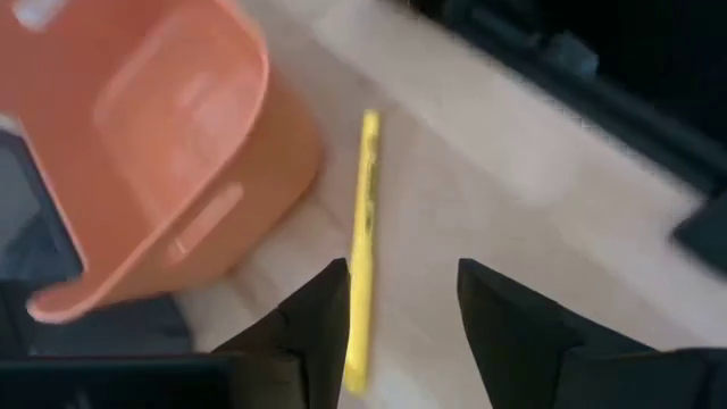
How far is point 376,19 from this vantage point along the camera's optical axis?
0.695 ft

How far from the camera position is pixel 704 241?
0.465ft

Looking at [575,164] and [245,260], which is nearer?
[575,164]

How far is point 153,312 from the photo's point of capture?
0.221m

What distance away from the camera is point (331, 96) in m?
0.212

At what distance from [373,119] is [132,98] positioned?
7.56 inches

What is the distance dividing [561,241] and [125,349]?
0.253 metres

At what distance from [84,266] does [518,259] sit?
204 mm

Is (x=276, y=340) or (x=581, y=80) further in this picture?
(x=581, y=80)

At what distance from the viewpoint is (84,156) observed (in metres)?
0.239

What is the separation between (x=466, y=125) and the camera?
183 millimetres

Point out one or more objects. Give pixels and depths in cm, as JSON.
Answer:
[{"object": "orange bin", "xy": [149, 148], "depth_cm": 25.2}, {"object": "yellow marker", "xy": [364, 227], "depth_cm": 18.7}]

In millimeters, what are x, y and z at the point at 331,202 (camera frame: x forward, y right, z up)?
(199, -19, 3)

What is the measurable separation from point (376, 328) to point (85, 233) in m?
0.159

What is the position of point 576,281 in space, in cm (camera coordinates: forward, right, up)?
(15.4, 8.9, -3.1)

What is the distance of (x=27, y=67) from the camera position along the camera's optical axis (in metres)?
0.226

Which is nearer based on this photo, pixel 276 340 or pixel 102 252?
pixel 276 340

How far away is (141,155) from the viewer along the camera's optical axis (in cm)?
25.3
